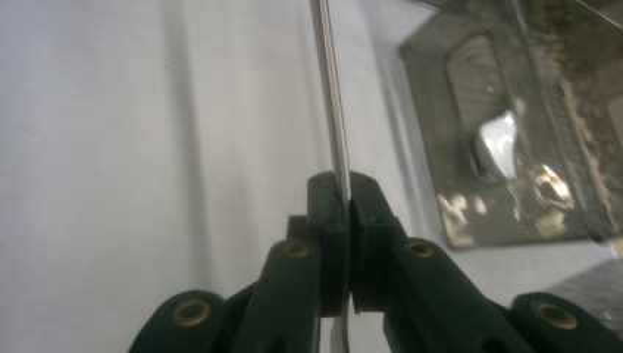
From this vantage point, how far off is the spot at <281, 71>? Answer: around 0.172 m
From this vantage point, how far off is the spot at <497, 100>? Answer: around 0.173 m
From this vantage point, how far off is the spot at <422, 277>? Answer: around 0.061 m
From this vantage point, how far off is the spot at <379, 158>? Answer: around 0.192 m
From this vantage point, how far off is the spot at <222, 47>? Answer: around 0.158 m
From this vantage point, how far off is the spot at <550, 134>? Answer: around 0.146 m
